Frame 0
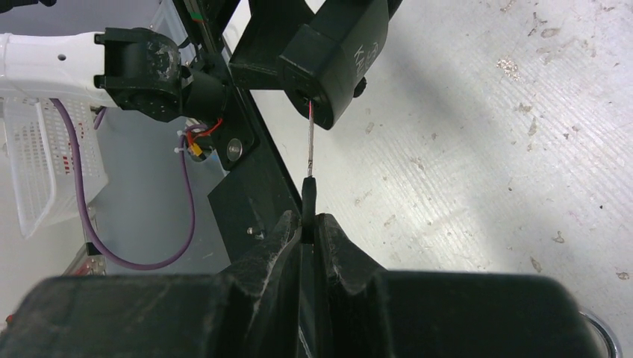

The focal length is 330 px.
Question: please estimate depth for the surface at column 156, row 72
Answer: 342 millimetres or so.

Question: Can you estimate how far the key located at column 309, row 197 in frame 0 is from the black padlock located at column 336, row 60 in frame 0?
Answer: Just about 55 millimetres.

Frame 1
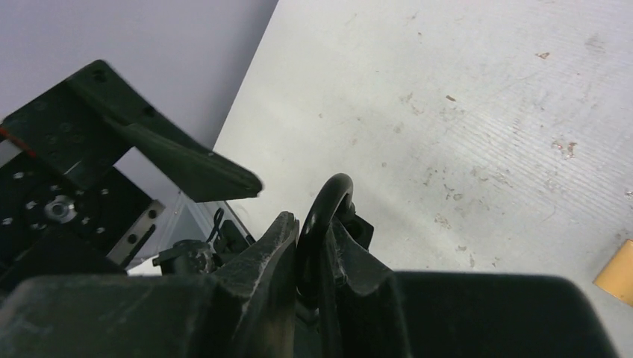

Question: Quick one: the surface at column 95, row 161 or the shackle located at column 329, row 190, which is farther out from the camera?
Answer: I think the surface at column 95, row 161.

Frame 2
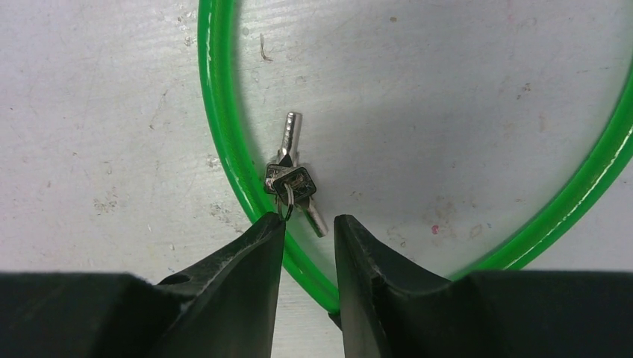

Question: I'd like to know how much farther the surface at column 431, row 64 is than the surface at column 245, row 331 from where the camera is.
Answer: About 58 millimetres further away.

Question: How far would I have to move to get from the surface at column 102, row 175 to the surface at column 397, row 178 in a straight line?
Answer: The distance is about 149 millimetres.

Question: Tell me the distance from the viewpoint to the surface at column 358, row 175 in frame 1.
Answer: 442 millimetres from the camera.

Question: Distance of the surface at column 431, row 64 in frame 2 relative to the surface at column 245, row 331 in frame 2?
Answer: That's roughly 121 millimetres.

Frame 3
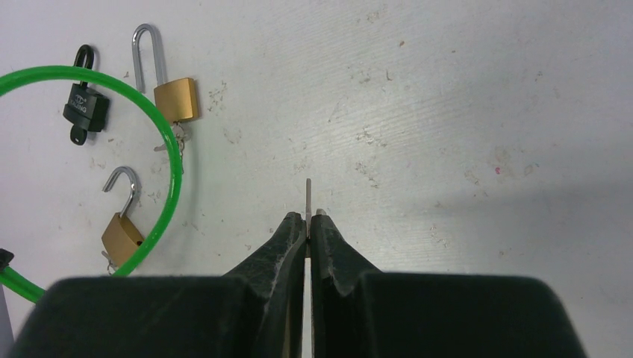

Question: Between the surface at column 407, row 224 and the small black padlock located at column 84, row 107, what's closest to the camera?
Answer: The closer one is the surface at column 407, row 224.

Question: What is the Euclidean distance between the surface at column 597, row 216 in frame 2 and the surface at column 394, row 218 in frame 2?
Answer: Just about 98 millimetres.

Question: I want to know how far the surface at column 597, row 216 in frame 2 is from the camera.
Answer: The camera is 156 millimetres from the surface at column 597, row 216 in frame 2.

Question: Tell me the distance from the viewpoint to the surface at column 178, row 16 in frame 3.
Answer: Maybe 372 millimetres.

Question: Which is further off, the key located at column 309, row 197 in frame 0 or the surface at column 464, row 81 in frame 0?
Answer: It would be the surface at column 464, row 81 in frame 0.

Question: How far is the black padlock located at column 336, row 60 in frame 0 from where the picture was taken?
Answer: Looks like 122 millimetres.

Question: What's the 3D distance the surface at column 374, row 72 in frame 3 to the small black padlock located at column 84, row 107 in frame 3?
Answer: roughly 378 millimetres

